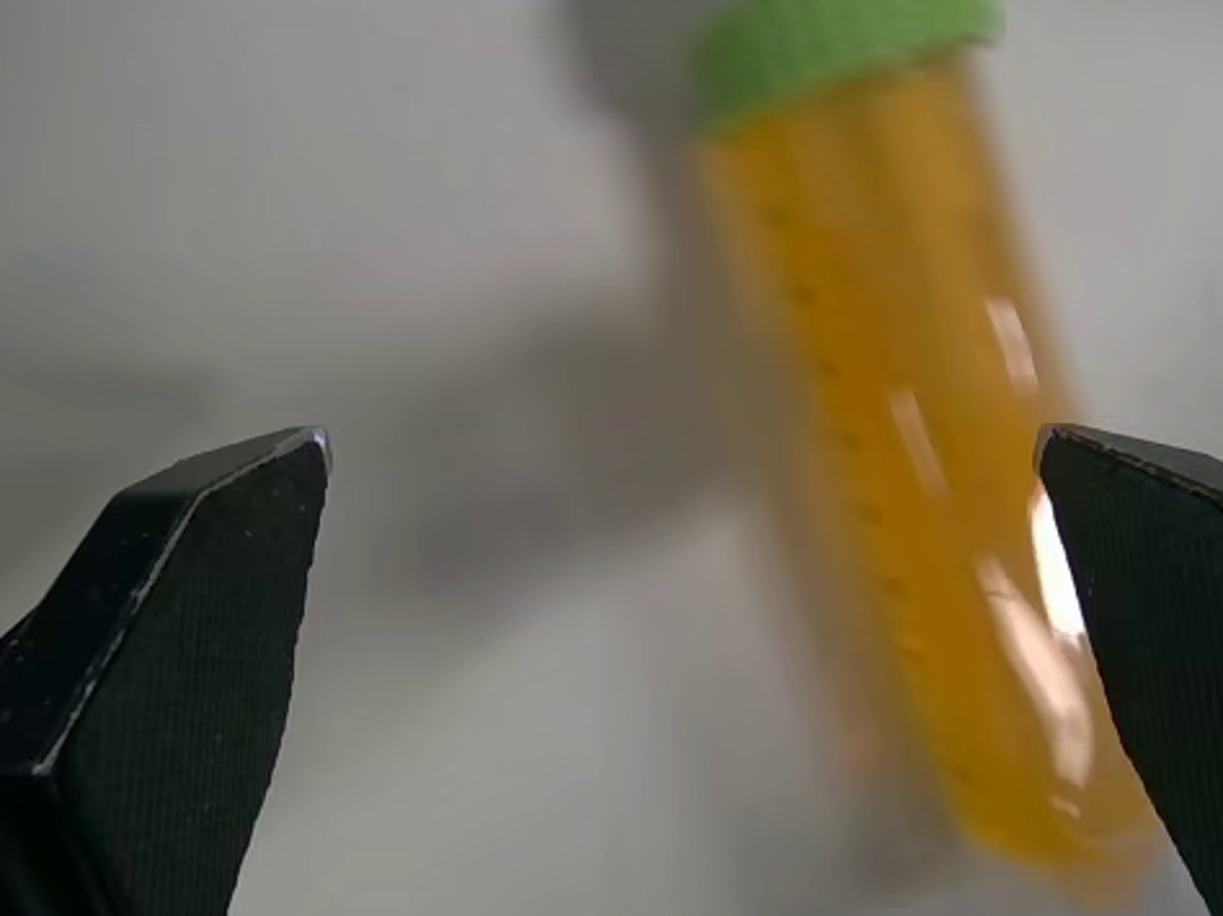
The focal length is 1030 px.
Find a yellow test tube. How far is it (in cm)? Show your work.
Pixel: (860, 202)
Edge pixels: (810, 447), (1068, 397)
Span in pixels = sqrt((1068 - 810)**2 + (447 - 397)**2) = 263 px
True span ~ 3.3 cm
Depth = focal length * true span / span in pixels = 1030 * 3.3 / 263 = 12.9 cm
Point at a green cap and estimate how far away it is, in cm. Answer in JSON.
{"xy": [894, 3], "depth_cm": 11.5}
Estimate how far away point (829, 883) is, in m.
0.129
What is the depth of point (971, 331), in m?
0.119
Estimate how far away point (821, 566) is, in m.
0.131
